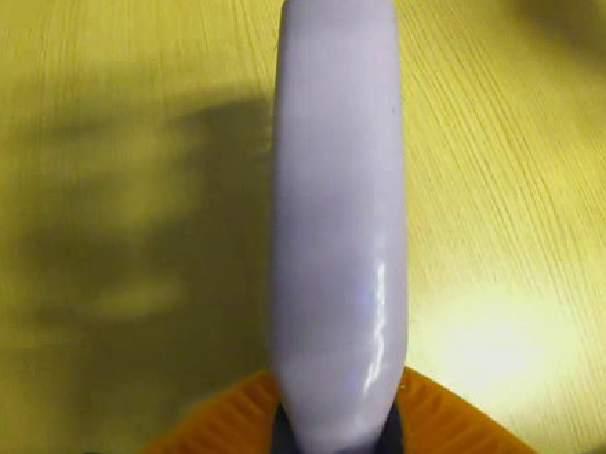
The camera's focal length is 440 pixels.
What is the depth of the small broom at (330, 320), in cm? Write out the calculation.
True span ~ 3.2 cm
Opposite edges: (269, 320), (406, 320)
Span in the image = 406 - 269 = 137 px
Depth = focal length * true span / span in the image = 440 * 3.2 / 137 = 10.3 cm
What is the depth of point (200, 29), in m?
0.218
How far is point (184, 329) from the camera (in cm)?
17.3
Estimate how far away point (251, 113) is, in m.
0.205
